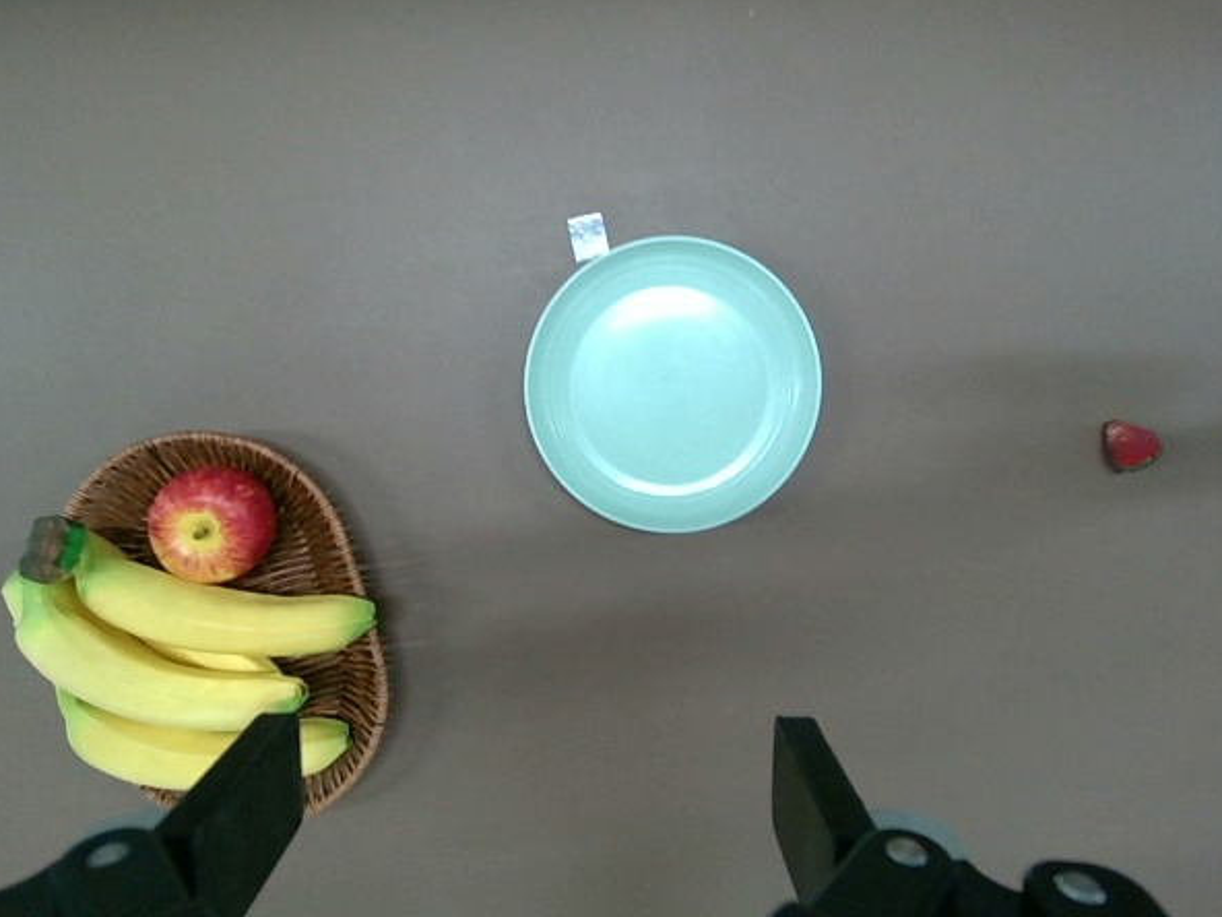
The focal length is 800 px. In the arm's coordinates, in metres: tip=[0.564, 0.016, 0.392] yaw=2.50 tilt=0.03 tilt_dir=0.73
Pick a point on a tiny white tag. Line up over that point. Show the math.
Tiny white tag: at (587, 226)
Where the gripper would land: (579, 458)
Gap right in the image ≈ 0.008 m
Gap up in the image ≈ 0.156 m
Image right, in the arm's axes = (cos(yaw), sin(yaw)) = (cos(2.50), sin(2.50)) = (-0.801, 0.598)
Image up, in the arm's axes = (-sin(yaw), cos(yaw)) = (-0.598, -0.801)
Move = gap right * image right + gap up * image up = 0.008 * (-0.801, 0.598) + 0.156 * (-0.598, -0.801) = (-0.100, -0.120) m
Goal = tip + move = (0.564, 0.016) + (-0.100, -0.120) = (0.464, -0.104) m
Distance to move = sqrt((-0.100)^2 + (-0.120)^2) = 0.156 m
Lined up to begin with (within 0.02 m)? 0.156 >= 0.02, so no
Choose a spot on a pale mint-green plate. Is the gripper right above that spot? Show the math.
Pale mint-green plate: at (673, 370)
Where the gripper would land: (579, 458)
Gap right in the image ≈ 0.066 m
Gap up in the image ≈ 0.057 m
Image right, in the arm's axes = (cos(yaw), sin(yaw)) = (cos(2.50), sin(2.50)) = (-0.801, 0.598)
Image up, in the arm's axes = (-sin(yaw), cos(yaw)) = (-0.598, -0.801)
Move = gap right * image right + gap up * image up = 0.066 * (-0.801, 0.598) + 0.057 * (-0.598, -0.801) = (-0.087, -0.006) m
Goal = tip + move = (0.564, 0.016) + (-0.087, -0.006) = (0.477, 0.010) m
Distance to move = sqrt((-0.087)^2 + (-0.006)^2) = 0.087 m
Lined up (within 0.02 m)? 0.087 >= 0.02, so no
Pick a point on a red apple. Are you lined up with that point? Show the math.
Red apple: at (209, 515)
Where the gripper would land: (579, 458)
Gap right in the image ≈ -0.227 m
Gap up in the image ≈ -0.022 m
Image right, in the arm's axes = (cos(yaw), sin(yaw)) = (cos(2.50), sin(2.50)) = (-0.801, 0.598)
Image up, in the arm's axes = (-sin(yaw), cos(yaw)) = (-0.598, -0.801)
Move = gap right * image right + gap up * image up = -0.227 * (-0.801, 0.598) + (-0.022) * (-0.598, -0.801) = (0.195, -0.118) m
Goal = tip + move = (0.564, 0.016) + (0.195, -0.118) = (0.759, -0.102) m
Distance to move = sqrt(0.195^2 + (-0.118)^2) = 0.228 m
Lined up (within 0.02 m)? 0.228 >= 0.02, so no
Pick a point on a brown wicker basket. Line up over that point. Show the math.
Brown wicker basket: at (310, 560)
Where the gripper would land: (579, 458)
Gap right in the image ≈ -0.187 m
Gap up in the image ≈ -0.067 m
Image right, in the arm's axes = (cos(yaw), sin(yaw)) = (cos(2.50), sin(2.50)) = (-0.801, 0.598)
Image up, in the arm's axes = (-sin(yaw), cos(yaw)) = (-0.598, -0.801)
Move = gap right * image right + gap up * image up = -0.187 * (-0.801, 0.598) + (-0.067) * (-0.598, -0.801) = (0.190, -0.058) m
Goal = tip + move = (0.564, 0.016) + (0.190, -0.058) = (0.754, -0.042) m
Distance to move = sqrt(0.190^2 + (-0.058)^2) = 0.199 m
Lined up to begin with (within 0.02 m)? 0.199 >= 0.02, so no
